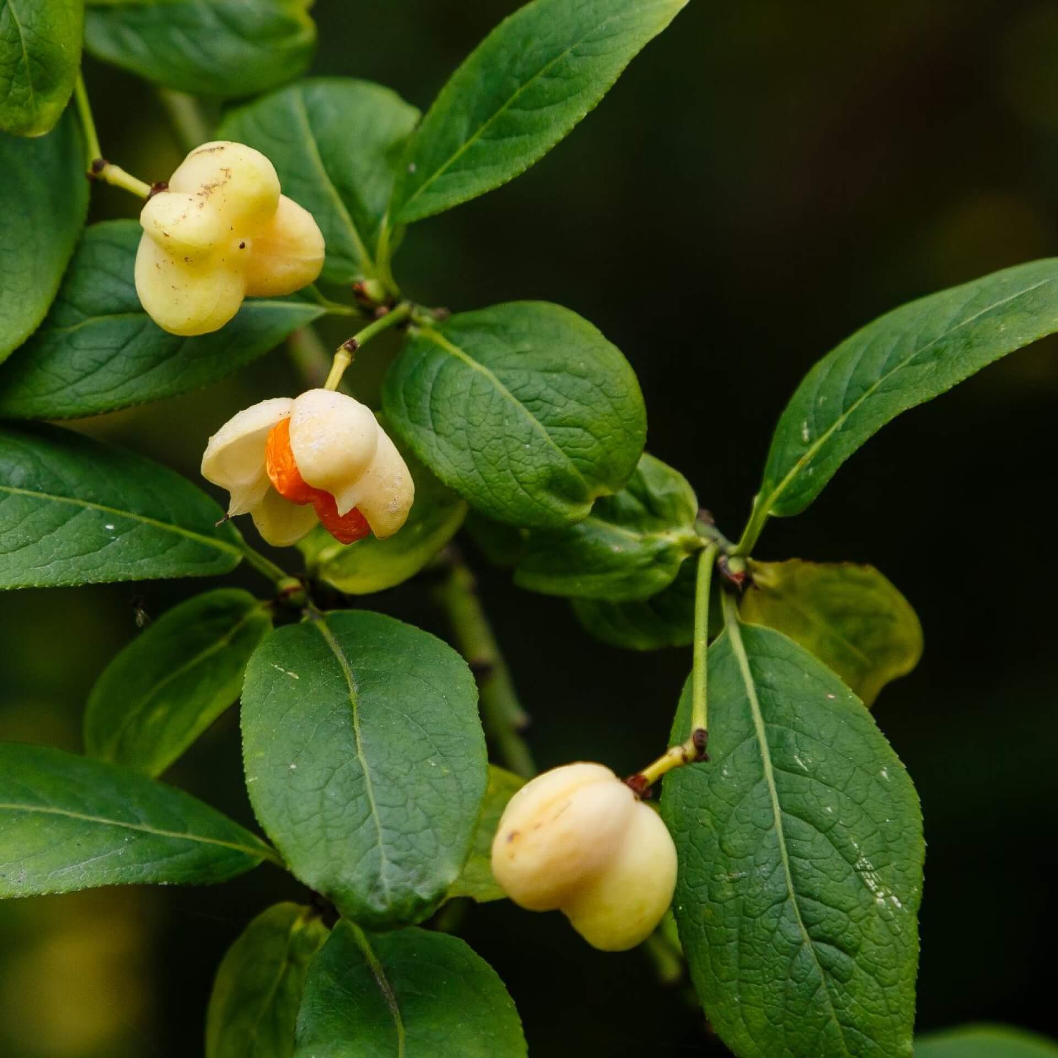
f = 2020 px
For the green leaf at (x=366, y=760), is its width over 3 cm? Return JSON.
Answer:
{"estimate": false}
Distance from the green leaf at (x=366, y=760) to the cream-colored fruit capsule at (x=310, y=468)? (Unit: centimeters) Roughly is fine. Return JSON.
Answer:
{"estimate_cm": 2}
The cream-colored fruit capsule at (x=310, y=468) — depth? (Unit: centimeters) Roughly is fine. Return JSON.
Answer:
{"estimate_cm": 14}
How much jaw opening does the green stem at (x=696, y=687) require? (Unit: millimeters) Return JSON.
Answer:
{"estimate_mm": 1}
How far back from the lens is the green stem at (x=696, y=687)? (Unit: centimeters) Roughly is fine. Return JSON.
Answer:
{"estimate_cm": 15}
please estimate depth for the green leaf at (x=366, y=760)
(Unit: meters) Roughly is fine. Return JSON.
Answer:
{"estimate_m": 0.14}
